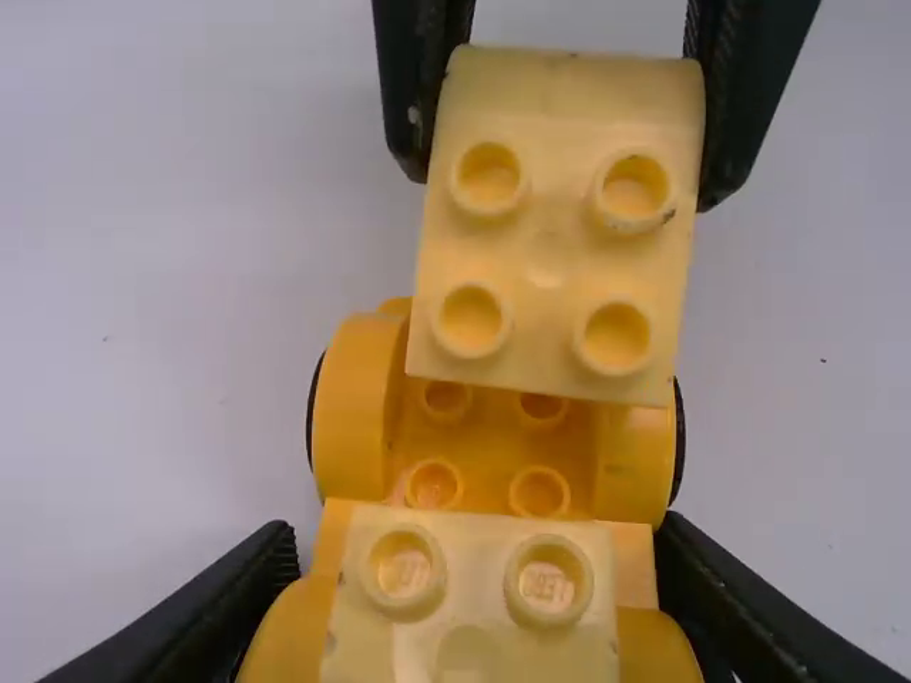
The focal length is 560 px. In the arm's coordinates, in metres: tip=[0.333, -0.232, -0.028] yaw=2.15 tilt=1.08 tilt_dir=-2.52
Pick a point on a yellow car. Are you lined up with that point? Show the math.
Yellow car: pixel (349, 419)
Spot straight below the gripper: (470, 548)
Offset right in the image ≈ -0.015 m
Offset up in the image ≈ 0.011 m
Image right, in the arm's axes = (cos(yaw), sin(yaw)) = (cos(2.15), sin(2.15)) = (-0.547, 0.837)
Image up, in the arm's axes = (-sin(yaw), cos(yaw)) = (-0.837, -0.547)
Move = offset right × image right + offset up × image up = -0.015 × (-0.547, 0.837) + 0.011 × (-0.837, -0.547) = (-0.001, -0.019) m
Goal = tip + move = (0.333, -0.232) + (-0.001, -0.019) = (0.332, -0.251) m
Distance to move = √((-0.001)² + (-0.019)²) = 0.019 m
Lined up (within 0.02 m)? 0.019 < 0.02, so yes
